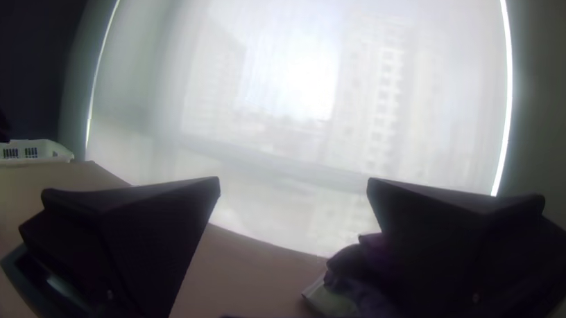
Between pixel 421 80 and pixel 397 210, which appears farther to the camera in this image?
pixel 421 80

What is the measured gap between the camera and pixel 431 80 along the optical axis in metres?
0.62

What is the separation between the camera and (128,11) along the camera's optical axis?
0.84 metres

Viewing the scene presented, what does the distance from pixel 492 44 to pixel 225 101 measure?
1.00m

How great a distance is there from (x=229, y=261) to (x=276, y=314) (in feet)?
0.56

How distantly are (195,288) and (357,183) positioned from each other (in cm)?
56.1

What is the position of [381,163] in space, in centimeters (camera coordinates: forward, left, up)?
(70.4, -30.5, -2.2)

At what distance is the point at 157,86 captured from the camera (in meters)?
0.84

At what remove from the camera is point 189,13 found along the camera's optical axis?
76.7 cm

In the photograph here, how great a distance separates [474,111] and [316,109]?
0.55 m

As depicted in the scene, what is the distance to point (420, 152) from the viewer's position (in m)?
0.66

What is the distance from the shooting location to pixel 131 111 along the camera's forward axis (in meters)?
0.90

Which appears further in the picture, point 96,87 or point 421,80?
point 96,87

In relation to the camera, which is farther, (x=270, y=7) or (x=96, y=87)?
(x=96, y=87)

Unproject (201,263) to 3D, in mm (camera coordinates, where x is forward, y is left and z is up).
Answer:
(438, 167, -220)

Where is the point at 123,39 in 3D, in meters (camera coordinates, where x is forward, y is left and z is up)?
(0.868, 0.805, 0.545)

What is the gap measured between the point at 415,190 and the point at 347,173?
2.259 ft

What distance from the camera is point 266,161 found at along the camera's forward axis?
0.80 metres

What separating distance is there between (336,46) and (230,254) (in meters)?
0.66

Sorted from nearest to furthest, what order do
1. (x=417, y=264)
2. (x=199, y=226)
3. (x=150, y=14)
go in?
(x=417, y=264), (x=199, y=226), (x=150, y=14)

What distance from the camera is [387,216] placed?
0.286 feet

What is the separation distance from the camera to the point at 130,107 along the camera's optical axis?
896 millimetres

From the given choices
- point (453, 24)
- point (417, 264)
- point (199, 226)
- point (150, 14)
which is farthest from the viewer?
point (150, 14)
